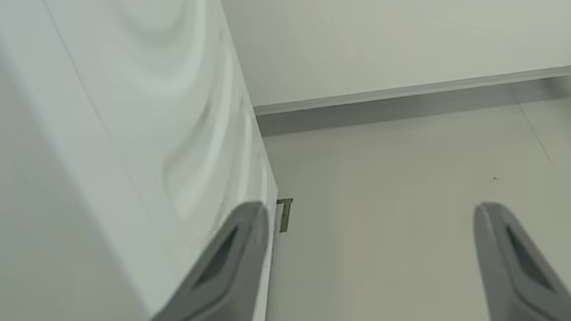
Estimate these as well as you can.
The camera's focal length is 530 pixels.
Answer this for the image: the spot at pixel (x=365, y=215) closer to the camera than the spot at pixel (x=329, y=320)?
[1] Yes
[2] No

2

